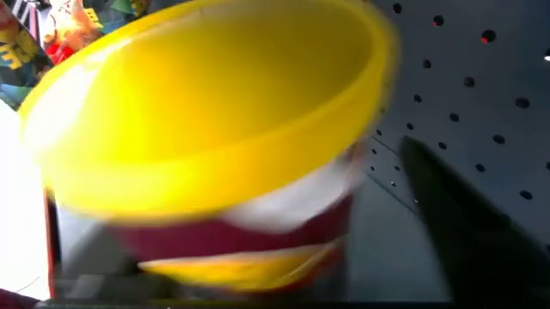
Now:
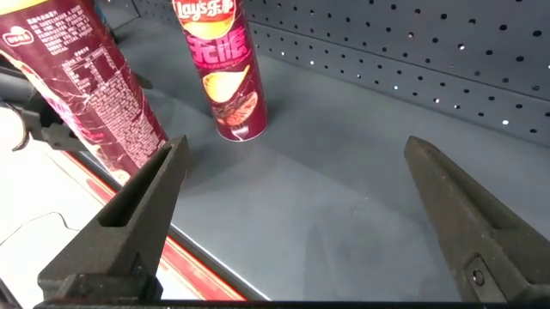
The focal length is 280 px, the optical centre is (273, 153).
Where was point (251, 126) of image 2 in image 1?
out of view
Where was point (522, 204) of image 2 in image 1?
out of view
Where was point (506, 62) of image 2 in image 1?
out of view
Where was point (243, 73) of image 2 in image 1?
out of view
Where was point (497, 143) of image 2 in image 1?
out of view
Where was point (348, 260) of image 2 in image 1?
out of view
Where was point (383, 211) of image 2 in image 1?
out of view
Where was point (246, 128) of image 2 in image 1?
out of view
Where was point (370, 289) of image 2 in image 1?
out of view
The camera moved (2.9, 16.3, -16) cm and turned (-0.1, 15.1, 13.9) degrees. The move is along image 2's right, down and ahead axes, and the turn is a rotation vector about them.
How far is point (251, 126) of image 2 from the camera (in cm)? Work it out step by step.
In image 1: out of view, so can't triangulate
Estimated depth ≈ 32.7 cm
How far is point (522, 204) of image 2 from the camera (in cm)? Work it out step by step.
In image 1: out of view, so can't triangulate
Estimated depth ≈ 26.7 cm
